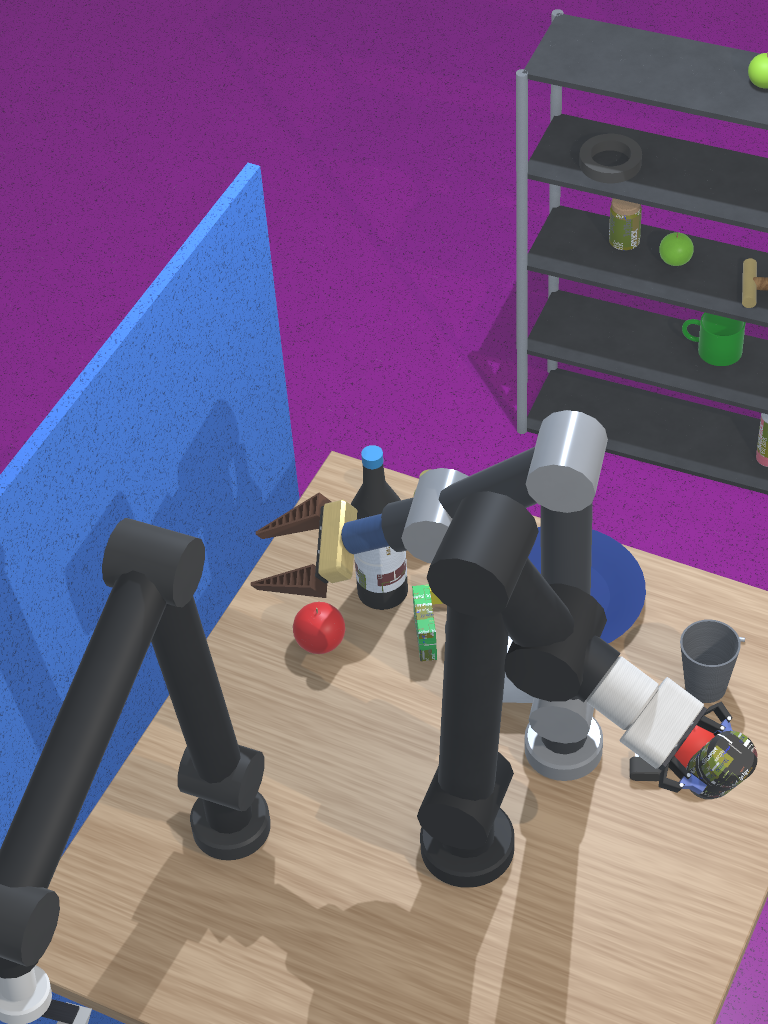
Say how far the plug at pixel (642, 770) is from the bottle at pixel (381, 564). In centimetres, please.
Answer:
~48 centimetres
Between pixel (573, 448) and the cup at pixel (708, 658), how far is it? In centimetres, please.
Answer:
~66 centimetres
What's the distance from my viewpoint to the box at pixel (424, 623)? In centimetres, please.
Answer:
~305 centimetres
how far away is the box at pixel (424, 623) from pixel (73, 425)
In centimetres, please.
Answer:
~62 centimetres
